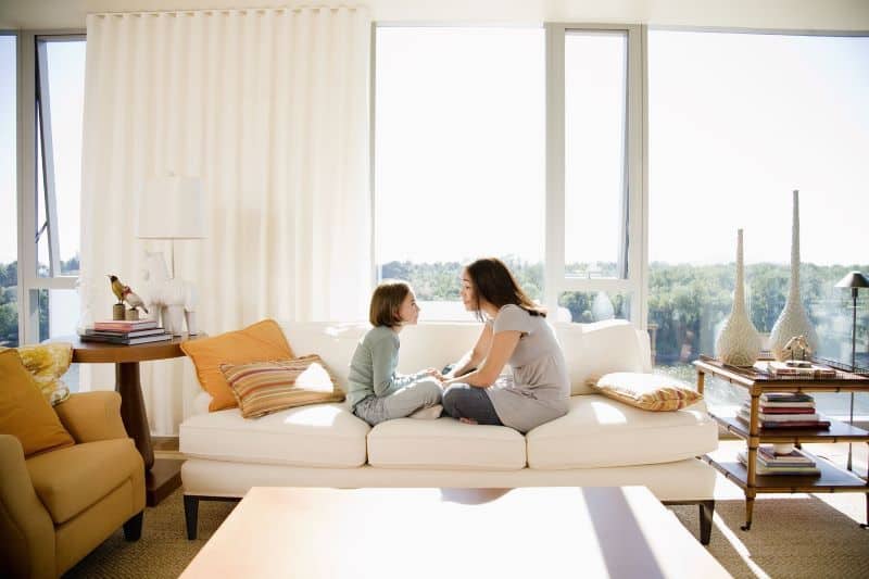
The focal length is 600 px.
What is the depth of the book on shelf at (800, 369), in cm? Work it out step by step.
Edge pixels: (755, 369), (835, 370)
True size ≈ 35.0 cm
Size in the image = √((835 − 755)² + (370 − 369)²) = 80 px
Distance = focal length × true size / size in the image = 600 × 35.0 / 80 = 262.5 cm
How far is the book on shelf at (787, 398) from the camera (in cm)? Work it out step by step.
Edge pixels: (760, 398), (813, 398)
True size ≈ 24.1 cm
Size in the image = 813 − 760 = 53 px
Distance = focal length × true size / size in the image = 600 × 24.1 / 53 = 272.8 cm
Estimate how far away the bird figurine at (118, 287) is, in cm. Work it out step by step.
Edge pixels: (113, 274), (122, 302)
True size ≈ 15.0 cm
Size in the image = √((122 − 113)² + (302 − 274)²) = 29 px
Distance = focal length × true size / size in the image = 600 × 15.0 / 29 = 310.3 cm
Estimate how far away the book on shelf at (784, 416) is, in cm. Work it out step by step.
Edge pixels: (738, 412), (821, 418)
True size ≈ 37.3 cm
Size in the image = √((821 − 738)² + (418 − 412)²) = 83 px
Distance = focal length × true size / size in the image = 600 × 37.3 / 83 = 269.6 cm
